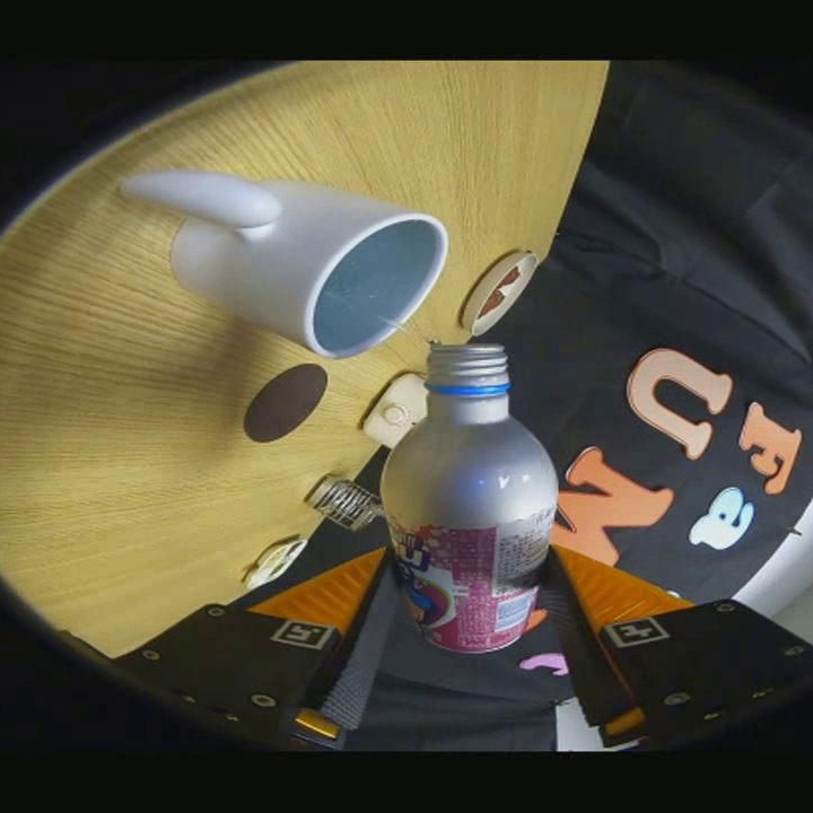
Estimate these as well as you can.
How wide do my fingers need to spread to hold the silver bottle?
5.9 cm
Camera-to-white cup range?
9.9 cm
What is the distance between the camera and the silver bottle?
10.6 cm
